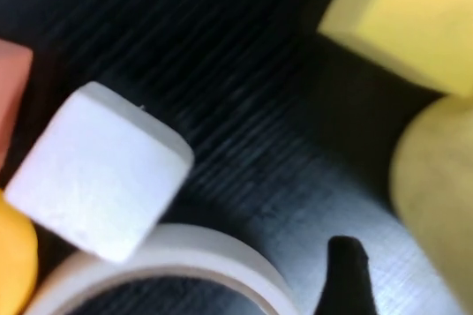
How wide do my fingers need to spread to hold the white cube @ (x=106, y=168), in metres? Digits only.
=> 0.040
